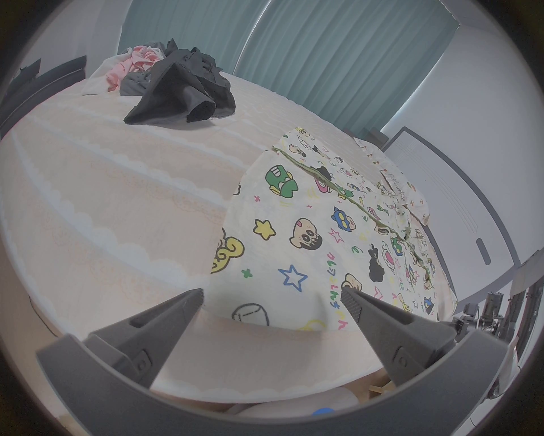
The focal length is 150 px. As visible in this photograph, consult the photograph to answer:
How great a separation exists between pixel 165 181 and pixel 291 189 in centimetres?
14.7

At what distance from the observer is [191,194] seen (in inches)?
4.89

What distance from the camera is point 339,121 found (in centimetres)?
134.2

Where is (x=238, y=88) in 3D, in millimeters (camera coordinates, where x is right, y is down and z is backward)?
(-146, -593, -528)

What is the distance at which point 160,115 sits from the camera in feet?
0.566

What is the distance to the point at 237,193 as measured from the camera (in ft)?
0.480

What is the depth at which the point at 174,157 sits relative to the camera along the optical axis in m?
0.142

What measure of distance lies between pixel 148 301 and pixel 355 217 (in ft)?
0.924

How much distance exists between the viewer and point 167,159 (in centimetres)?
13.5

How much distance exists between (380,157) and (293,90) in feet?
3.359

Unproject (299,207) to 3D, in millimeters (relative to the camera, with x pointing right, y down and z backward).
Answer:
(36, -13, -180)

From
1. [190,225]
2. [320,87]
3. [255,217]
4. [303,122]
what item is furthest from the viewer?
[320,87]

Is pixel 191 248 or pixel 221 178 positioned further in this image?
pixel 221 178

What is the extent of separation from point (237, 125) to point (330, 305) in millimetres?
321

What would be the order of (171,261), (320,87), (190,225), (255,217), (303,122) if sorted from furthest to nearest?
(320,87) → (303,122) → (255,217) → (190,225) → (171,261)

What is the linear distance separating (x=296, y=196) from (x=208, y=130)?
0.575ft

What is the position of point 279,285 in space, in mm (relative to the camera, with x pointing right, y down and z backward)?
(7, 53, -109)

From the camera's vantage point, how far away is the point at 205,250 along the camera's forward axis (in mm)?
103

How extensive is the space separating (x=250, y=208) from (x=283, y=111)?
0.580 meters

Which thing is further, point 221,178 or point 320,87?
point 320,87

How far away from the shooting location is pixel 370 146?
879 mm

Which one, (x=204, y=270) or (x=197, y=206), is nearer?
(x=204, y=270)

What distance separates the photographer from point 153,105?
0.162 m
